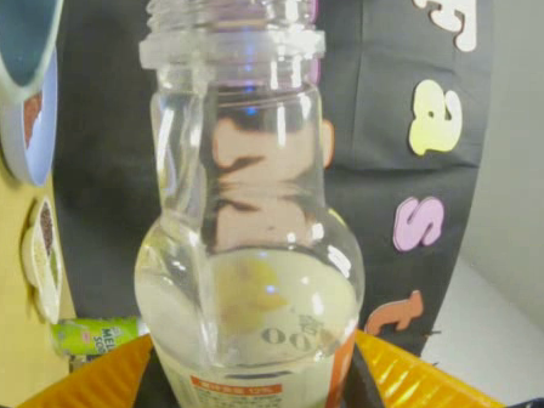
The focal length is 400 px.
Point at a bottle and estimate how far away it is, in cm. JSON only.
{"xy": [249, 278], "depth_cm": 8.6}
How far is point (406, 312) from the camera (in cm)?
134.1
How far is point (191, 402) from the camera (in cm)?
9.7
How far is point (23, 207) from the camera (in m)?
0.382
